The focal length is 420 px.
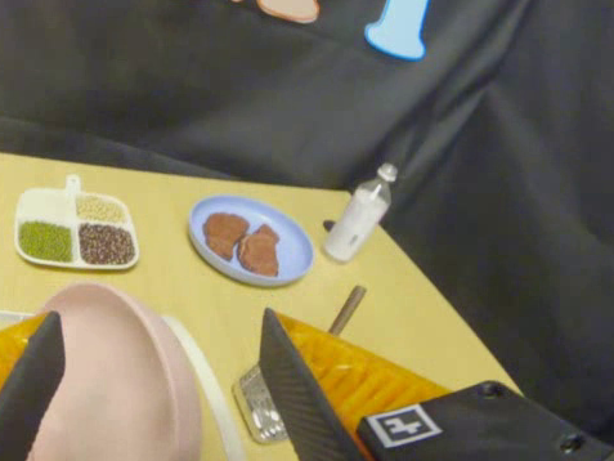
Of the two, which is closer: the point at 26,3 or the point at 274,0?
the point at 26,3

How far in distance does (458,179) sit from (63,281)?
3.896 ft

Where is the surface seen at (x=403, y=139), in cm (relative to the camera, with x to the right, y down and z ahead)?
(28.7, -28.0, 117.0)

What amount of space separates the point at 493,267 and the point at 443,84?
62.3cm

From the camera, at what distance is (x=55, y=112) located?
690 mm

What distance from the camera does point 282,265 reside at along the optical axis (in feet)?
2.191

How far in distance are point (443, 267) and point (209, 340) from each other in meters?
1.016

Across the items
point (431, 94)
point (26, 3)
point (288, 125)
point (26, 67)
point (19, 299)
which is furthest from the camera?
point (431, 94)

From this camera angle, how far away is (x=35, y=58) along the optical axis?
0.595 meters

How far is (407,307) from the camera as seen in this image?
726 mm

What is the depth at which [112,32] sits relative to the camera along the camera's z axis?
63.5 cm

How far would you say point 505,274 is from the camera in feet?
3.833

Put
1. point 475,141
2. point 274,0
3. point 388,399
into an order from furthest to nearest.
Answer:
point 475,141 > point 274,0 > point 388,399

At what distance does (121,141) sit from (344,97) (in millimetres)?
537

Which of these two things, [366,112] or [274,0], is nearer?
[274,0]

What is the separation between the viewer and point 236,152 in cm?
94.2

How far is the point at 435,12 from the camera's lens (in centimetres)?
94.3

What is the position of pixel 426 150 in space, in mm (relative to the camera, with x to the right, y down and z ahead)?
(377, -260, 1243)

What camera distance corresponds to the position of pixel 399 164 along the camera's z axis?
4.028 ft

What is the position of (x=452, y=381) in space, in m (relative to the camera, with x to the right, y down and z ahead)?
(0.246, 0.276, 0.603)

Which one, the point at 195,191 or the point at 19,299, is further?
the point at 195,191

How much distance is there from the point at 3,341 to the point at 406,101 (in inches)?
43.44

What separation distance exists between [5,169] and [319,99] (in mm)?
701
